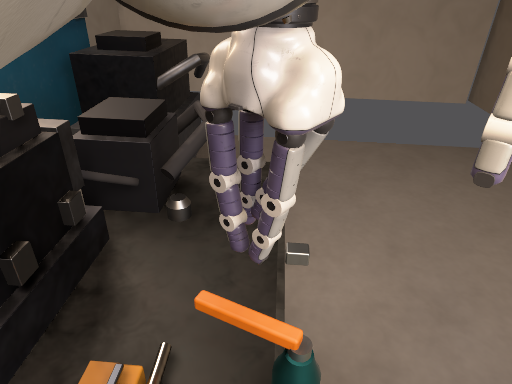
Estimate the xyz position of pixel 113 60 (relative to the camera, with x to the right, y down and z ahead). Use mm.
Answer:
(-798, -736, 1999)

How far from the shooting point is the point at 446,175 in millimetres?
3232

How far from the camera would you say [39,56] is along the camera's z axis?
2070 mm

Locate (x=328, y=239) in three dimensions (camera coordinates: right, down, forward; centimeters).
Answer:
(47.8, 31.3, 235.5)

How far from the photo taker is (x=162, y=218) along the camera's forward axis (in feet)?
3.339

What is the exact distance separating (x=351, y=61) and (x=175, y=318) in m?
5.198

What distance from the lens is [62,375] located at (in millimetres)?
604

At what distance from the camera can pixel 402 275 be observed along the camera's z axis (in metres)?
2.076

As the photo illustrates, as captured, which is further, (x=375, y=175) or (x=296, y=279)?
(x=375, y=175)

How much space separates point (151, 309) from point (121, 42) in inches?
73.27

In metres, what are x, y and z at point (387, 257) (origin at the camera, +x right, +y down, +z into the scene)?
(0.814, 0.406, 2.212)

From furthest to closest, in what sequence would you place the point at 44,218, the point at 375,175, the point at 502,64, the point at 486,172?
the point at 502,64 → the point at 375,175 → the point at 44,218 → the point at 486,172

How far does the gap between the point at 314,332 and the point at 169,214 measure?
1.074 metres

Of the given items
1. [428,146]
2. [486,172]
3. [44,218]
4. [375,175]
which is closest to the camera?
[486,172]

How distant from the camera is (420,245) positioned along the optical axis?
2326mm

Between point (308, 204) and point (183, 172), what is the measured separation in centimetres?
161.0

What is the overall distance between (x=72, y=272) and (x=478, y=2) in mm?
5817

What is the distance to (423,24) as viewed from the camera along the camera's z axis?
16.033 feet

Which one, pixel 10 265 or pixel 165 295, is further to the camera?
pixel 165 295

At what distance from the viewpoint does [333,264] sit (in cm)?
214.2

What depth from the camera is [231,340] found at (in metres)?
0.673

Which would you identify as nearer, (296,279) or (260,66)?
(260,66)

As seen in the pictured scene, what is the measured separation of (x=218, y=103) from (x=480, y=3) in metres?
5.804
